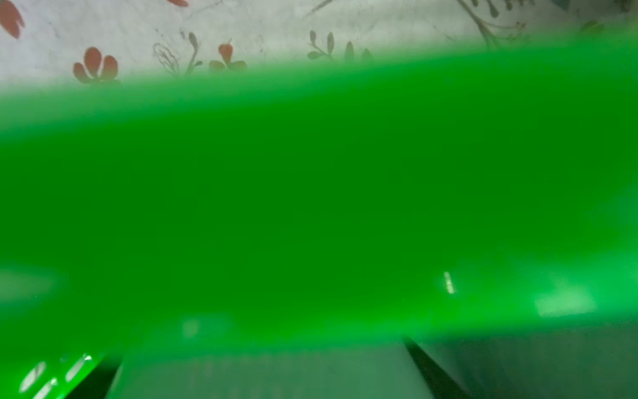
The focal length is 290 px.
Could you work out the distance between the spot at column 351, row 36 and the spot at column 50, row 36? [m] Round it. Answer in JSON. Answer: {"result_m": 0.10}
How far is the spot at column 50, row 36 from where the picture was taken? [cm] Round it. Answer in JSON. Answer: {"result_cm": 8}
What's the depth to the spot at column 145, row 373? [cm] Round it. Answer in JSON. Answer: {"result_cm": 6}
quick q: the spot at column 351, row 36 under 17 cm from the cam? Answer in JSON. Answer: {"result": true}
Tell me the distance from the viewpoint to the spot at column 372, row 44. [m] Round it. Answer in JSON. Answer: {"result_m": 0.10}
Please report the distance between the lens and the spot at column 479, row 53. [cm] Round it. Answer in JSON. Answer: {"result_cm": 11}
